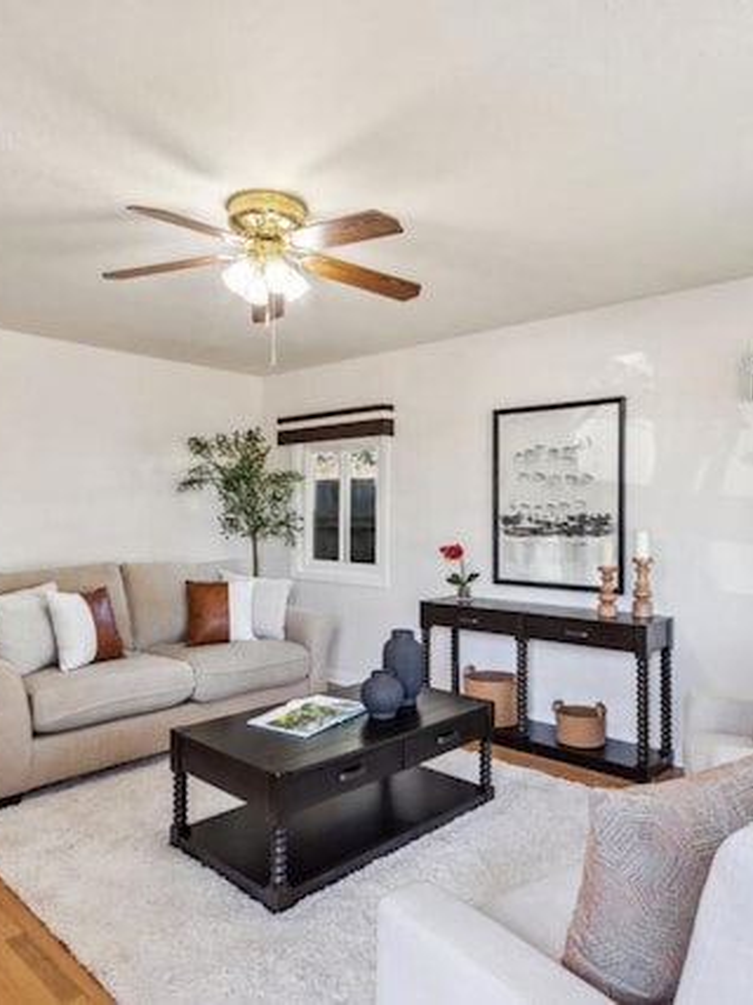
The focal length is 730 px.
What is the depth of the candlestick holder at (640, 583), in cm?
370.5
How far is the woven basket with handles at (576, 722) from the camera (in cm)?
375.6
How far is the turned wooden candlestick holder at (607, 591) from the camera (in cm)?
380.7
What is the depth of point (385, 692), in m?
2.830
